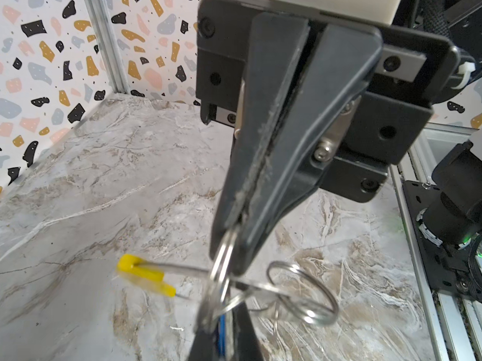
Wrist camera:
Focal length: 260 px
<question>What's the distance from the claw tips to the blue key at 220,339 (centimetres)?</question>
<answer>1.7cm.</answer>
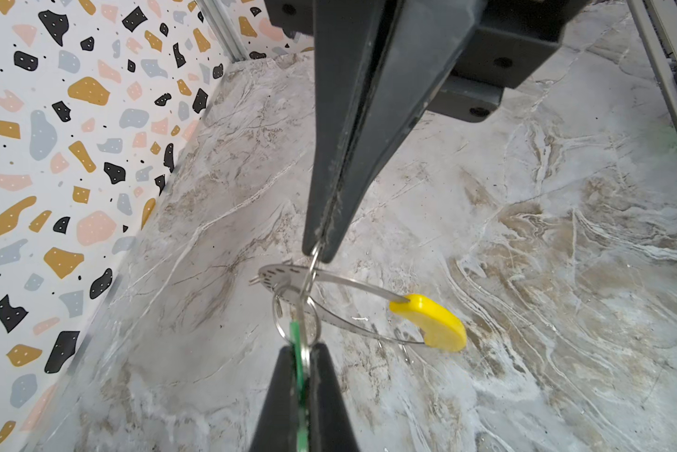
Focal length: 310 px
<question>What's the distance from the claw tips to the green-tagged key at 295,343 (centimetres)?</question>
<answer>1.0cm.</answer>
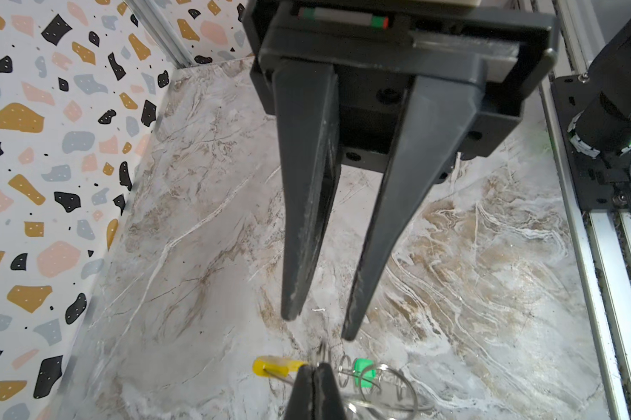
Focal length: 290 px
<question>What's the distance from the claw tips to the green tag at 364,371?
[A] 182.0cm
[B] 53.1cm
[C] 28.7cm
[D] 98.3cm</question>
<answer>C</answer>
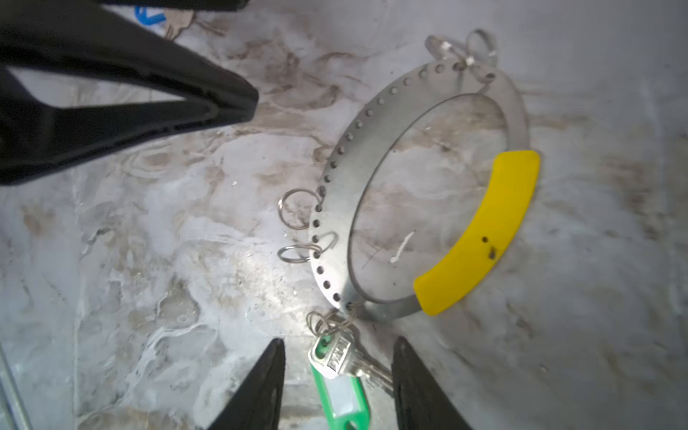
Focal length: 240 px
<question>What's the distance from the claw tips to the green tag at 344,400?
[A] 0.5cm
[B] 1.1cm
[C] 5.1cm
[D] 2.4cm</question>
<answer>C</answer>
